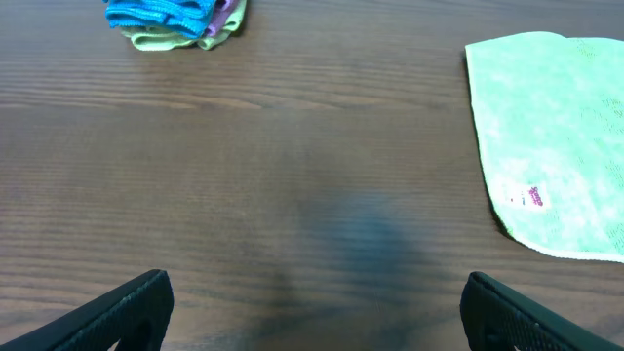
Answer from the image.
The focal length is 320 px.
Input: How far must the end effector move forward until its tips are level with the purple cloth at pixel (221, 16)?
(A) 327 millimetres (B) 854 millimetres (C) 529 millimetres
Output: (A) 327 millimetres
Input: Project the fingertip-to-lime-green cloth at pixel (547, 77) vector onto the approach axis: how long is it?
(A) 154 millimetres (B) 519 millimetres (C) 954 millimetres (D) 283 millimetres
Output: (D) 283 millimetres
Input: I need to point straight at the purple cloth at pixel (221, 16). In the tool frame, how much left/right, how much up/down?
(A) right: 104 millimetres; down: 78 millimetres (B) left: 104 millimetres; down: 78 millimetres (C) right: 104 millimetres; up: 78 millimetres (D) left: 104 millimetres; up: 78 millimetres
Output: (D) left: 104 millimetres; up: 78 millimetres
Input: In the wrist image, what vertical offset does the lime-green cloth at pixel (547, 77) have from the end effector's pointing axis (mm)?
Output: Up: 18 millimetres
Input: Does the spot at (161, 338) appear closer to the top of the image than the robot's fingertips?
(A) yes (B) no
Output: (B) no
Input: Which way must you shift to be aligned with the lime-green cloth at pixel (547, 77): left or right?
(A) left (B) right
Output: (B) right
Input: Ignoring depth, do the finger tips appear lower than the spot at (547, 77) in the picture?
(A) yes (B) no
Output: (A) yes
